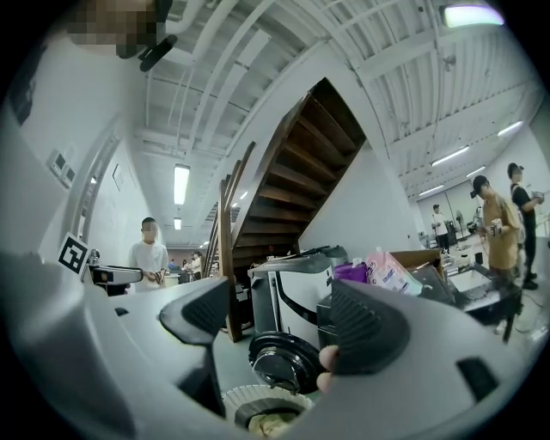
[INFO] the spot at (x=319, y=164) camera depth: 156.3 cm
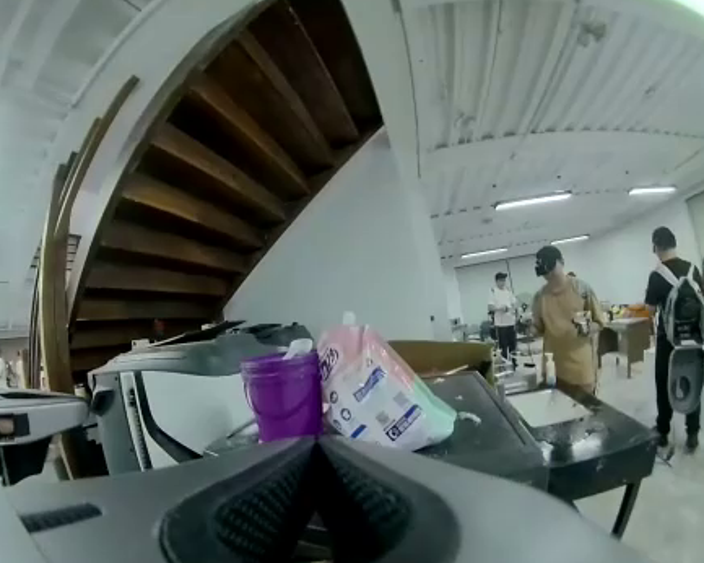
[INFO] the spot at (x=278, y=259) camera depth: 193.3 cm
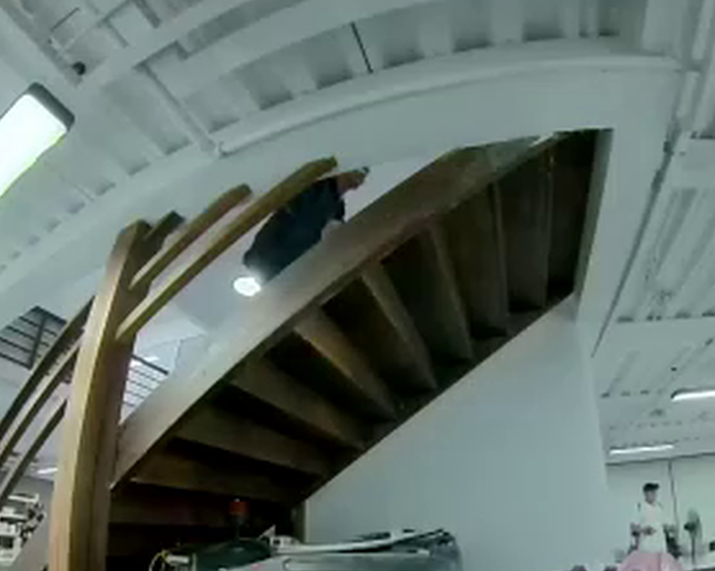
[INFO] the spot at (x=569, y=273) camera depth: 215.9 cm
